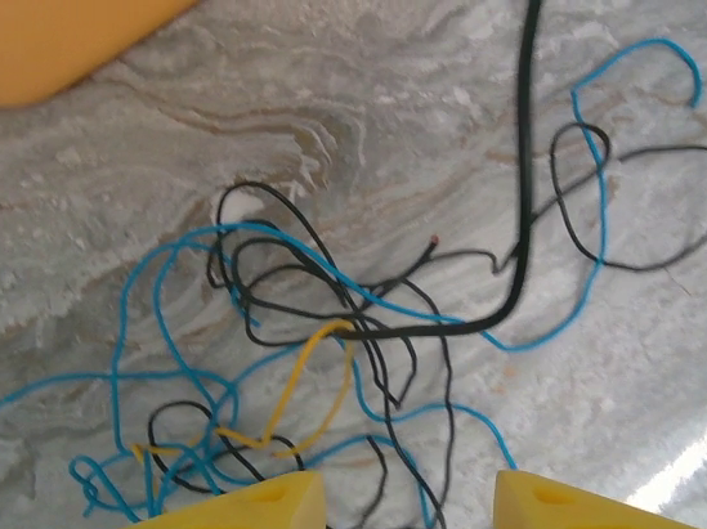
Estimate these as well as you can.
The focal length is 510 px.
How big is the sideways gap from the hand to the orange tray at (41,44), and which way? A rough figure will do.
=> Left by 0.13 meters.
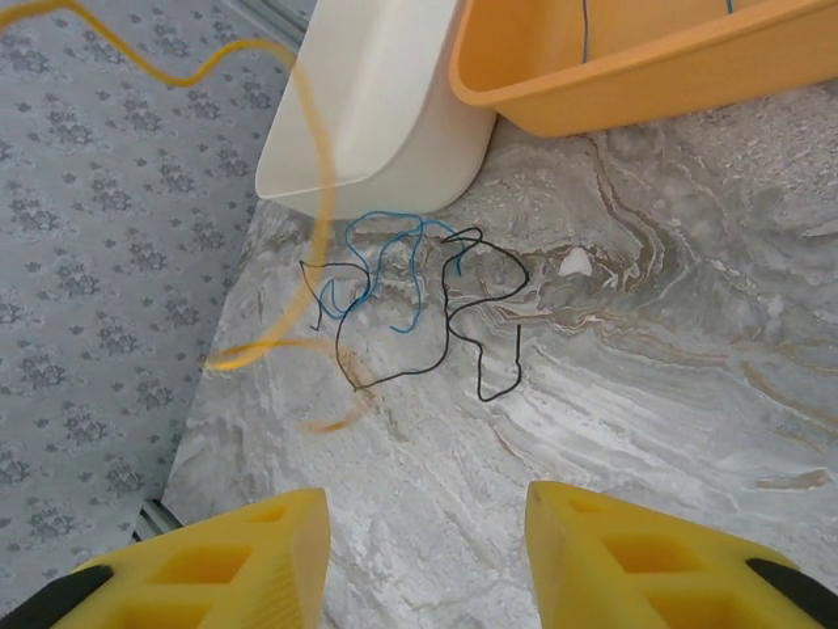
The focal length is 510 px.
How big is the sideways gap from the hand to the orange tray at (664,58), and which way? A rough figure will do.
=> Right by 0.10 meters.
